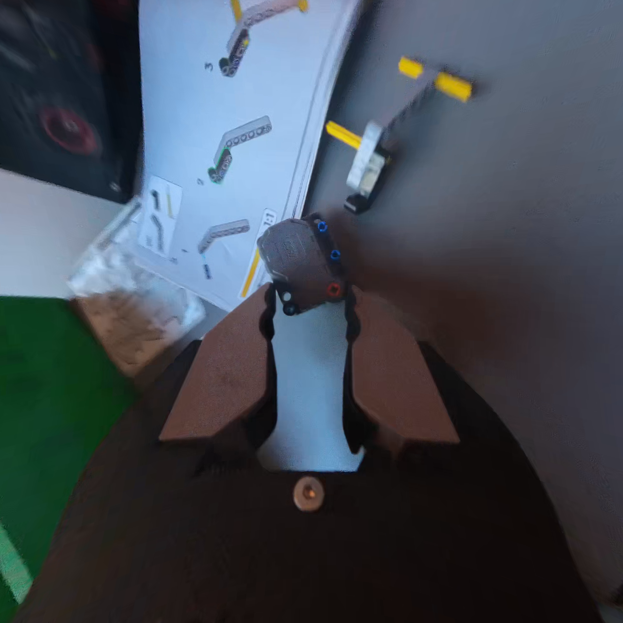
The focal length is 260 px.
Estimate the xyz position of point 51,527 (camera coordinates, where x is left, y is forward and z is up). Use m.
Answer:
(0.132, 0.133, -0.110)

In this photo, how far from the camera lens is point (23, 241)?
0.855 ft

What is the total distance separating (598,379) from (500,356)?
0.126 ft

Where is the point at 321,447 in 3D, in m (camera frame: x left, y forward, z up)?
(-0.007, 0.172, -0.090)

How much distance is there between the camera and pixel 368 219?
0.147 m

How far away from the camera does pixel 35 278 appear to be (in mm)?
261

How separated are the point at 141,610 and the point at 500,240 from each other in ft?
0.545

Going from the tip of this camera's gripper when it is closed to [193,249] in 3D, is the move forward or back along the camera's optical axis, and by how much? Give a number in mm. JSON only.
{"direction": "forward", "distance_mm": 38}

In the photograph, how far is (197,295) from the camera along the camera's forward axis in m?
0.194

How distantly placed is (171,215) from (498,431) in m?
0.221

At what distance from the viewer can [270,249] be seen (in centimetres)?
13.6

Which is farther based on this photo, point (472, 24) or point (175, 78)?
point (175, 78)

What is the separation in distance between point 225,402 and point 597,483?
0.174 meters

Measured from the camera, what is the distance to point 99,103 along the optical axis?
0.167m

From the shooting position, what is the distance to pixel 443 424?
6.6 cm

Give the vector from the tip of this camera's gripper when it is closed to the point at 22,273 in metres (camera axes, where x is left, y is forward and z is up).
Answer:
(0.296, 0.116, 0.024)

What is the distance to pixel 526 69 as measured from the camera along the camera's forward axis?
118 millimetres

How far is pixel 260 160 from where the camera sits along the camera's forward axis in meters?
0.156

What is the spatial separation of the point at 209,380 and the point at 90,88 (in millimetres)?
207

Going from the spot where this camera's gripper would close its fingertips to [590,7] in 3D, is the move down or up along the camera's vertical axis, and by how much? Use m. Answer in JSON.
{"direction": "up", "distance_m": 0.112}

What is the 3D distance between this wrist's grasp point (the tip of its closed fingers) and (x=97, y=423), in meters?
0.181

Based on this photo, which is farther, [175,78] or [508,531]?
[175,78]

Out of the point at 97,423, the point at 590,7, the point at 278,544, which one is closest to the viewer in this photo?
the point at 278,544

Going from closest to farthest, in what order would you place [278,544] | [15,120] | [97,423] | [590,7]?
1. [278,544]
2. [590,7]
3. [15,120]
4. [97,423]

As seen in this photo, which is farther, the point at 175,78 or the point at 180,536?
the point at 175,78

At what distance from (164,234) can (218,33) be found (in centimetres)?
12.4

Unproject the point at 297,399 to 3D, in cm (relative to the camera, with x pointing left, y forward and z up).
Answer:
(0.9, 17.5, -5.9)
